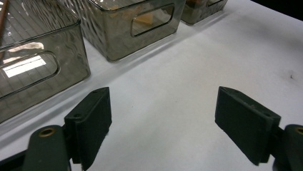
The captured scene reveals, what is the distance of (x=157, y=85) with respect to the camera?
207 millimetres

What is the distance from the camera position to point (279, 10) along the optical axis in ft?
1.551

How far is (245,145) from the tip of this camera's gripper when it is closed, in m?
0.056

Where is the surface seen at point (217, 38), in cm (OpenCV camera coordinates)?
(12.8, -9.0, 29.8)

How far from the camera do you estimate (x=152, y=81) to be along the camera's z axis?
210 millimetres

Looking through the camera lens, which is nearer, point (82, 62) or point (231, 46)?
point (82, 62)

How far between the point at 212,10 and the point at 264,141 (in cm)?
34.6

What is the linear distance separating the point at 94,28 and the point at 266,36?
1.152 ft

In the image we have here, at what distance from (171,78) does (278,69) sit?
19.9cm

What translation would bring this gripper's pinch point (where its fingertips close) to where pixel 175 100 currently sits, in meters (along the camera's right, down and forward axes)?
(0.020, 0.013, 0.083)

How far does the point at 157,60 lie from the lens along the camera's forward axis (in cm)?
23.7

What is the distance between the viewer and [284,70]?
26.5 cm

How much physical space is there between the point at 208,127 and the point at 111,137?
109 millimetres

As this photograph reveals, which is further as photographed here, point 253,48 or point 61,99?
point 253,48

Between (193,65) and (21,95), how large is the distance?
21.4 centimetres

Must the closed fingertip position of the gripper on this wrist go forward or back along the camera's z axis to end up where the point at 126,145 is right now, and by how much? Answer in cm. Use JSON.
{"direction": "forward", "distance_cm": 4.1}

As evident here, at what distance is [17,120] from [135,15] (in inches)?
6.70

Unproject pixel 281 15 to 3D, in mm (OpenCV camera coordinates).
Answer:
(354, -188, 415)

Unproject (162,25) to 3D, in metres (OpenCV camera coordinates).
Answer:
(0.017, -0.094, 0.242)

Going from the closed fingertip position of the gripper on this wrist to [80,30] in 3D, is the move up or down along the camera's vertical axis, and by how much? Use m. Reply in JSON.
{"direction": "up", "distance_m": 0.060}

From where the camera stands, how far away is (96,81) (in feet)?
0.646

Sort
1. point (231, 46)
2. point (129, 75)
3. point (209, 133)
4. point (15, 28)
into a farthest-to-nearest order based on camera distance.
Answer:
point (231, 46) > point (15, 28) > point (129, 75) > point (209, 133)

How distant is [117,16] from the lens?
17.0 centimetres

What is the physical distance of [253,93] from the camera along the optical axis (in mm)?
222

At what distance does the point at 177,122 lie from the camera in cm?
17.7

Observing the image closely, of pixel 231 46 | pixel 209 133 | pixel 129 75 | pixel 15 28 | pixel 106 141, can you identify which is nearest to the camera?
pixel 106 141

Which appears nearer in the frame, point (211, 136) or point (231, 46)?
point (211, 136)
